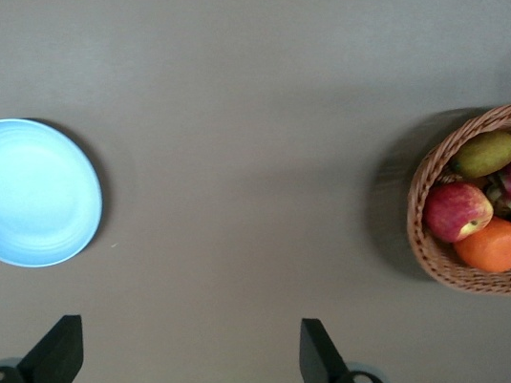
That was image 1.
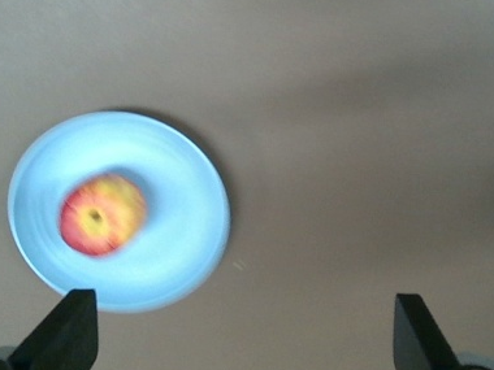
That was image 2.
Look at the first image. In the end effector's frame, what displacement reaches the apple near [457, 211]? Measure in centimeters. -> right by 29, then up by 3, then forward by 26
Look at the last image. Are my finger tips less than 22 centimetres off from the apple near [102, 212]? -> No.
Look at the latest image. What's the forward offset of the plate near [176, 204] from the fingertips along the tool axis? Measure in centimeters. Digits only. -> 32
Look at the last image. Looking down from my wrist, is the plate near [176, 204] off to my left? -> Yes.
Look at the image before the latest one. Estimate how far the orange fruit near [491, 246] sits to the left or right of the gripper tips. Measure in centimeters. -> right by 35
